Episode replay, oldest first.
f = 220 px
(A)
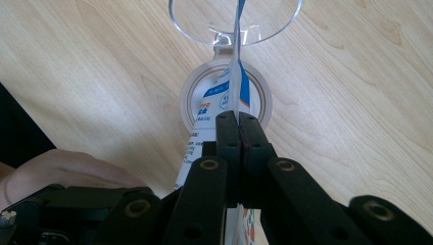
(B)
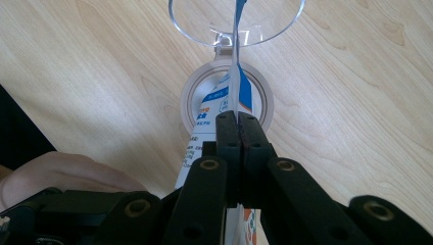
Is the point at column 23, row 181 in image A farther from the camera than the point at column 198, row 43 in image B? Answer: no
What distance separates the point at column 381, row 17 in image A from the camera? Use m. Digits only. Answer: 0.287
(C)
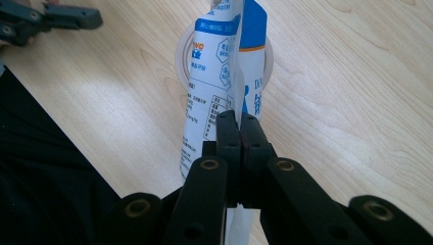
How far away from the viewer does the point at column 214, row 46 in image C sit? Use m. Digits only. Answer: 0.122
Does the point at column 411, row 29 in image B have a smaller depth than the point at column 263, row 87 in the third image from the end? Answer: no
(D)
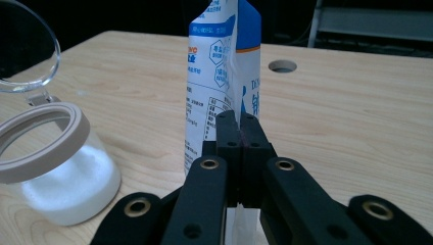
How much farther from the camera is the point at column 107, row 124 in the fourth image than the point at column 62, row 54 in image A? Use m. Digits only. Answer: 0.049
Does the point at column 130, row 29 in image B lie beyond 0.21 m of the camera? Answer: yes
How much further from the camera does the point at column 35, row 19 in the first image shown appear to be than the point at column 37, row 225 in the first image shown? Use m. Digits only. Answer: 0.160
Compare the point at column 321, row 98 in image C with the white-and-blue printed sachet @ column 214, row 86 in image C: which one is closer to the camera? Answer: white-and-blue printed sachet @ column 214, row 86 in image C
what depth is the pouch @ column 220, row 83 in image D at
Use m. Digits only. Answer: 0.120
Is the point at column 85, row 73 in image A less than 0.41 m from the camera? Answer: yes
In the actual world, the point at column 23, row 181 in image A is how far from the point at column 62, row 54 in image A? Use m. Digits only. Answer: 0.195
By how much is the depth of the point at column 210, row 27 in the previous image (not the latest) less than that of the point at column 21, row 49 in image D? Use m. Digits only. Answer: 0.078
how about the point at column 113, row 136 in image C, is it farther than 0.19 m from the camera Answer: yes
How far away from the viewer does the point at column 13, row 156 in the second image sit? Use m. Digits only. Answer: 0.281
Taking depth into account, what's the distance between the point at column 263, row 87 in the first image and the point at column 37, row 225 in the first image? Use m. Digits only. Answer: 0.175
